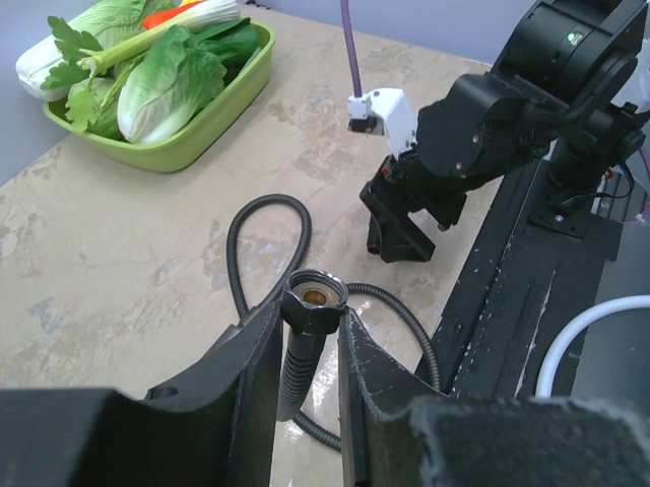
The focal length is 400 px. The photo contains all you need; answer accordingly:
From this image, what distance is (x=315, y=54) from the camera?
78.5 cm

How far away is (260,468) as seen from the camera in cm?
9.8

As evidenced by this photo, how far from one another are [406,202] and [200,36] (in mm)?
478

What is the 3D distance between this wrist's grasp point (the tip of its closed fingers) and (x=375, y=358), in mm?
58

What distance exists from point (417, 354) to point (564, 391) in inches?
6.02

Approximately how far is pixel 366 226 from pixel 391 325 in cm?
14.6

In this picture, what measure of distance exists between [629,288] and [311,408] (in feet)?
1.31

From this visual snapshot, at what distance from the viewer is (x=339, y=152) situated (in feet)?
2.07

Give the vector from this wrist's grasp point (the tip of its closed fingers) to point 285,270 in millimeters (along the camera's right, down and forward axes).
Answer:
(-49, 5, 347)

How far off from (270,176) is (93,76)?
0.29 meters

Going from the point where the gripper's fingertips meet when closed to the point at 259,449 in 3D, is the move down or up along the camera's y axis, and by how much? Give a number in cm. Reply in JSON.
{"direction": "down", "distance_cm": 2.5}

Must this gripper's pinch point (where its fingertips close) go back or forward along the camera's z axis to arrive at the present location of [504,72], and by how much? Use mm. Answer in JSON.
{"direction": "forward", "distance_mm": 168}

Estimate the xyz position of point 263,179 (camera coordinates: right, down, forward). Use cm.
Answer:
(-10.4, -10.4, 60.9)

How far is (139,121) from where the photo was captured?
537 mm

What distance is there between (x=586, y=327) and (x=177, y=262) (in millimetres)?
511

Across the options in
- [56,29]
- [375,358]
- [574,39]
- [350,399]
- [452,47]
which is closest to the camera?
[350,399]

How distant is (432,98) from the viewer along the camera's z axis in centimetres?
69.1

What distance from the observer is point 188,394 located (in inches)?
2.69

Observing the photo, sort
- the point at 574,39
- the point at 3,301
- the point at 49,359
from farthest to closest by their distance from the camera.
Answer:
the point at 3,301
the point at 49,359
the point at 574,39

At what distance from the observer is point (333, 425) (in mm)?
413

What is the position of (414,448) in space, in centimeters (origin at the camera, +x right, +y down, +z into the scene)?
(0.8, 1.8, 3.5)

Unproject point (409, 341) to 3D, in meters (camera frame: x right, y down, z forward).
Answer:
(0.091, 0.110, 0.457)

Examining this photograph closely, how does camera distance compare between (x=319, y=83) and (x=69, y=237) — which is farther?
(x=319, y=83)

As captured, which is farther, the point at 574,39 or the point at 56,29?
the point at 56,29

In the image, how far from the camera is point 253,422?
0.09 metres

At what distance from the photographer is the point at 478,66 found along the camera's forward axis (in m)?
0.74

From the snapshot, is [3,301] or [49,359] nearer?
[49,359]
